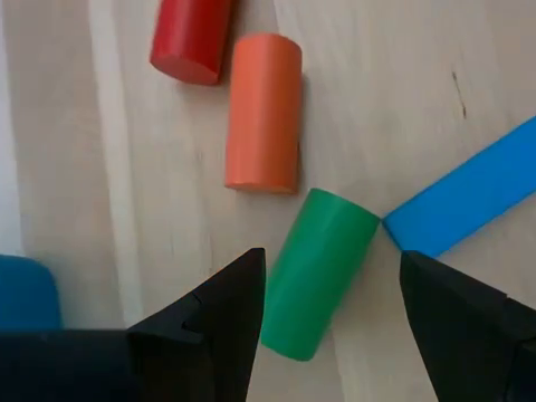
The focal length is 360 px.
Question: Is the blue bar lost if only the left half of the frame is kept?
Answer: Yes.

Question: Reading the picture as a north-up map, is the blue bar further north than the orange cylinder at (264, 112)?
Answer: No.

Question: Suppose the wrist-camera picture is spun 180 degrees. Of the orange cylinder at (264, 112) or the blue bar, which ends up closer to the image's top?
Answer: The blue bar.

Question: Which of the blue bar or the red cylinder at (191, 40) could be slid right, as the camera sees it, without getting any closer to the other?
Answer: The blue bar.

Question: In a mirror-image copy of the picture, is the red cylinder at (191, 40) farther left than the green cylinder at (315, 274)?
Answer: No.

